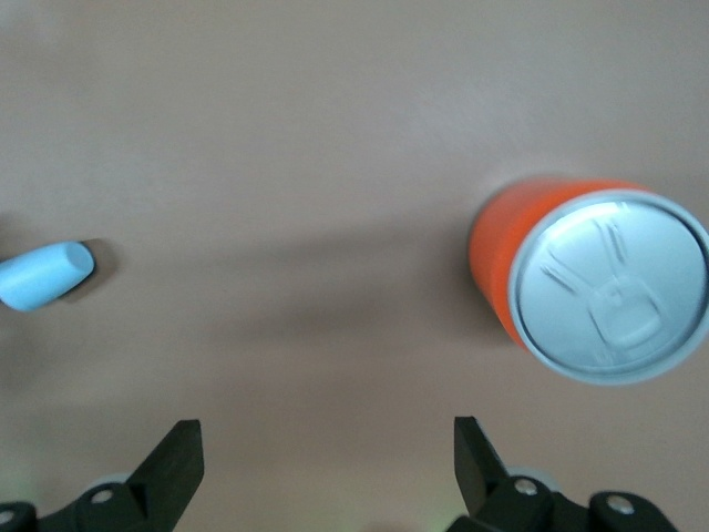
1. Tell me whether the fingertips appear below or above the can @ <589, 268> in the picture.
The fingertips appear below the can @ <589, 268> in the picture.
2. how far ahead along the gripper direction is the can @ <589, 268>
Something like 194 mm.
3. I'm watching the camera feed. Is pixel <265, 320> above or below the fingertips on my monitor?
Pixel <265, 320> appears above the fingertips in the frame.
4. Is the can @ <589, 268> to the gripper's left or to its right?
Right, no doubt.
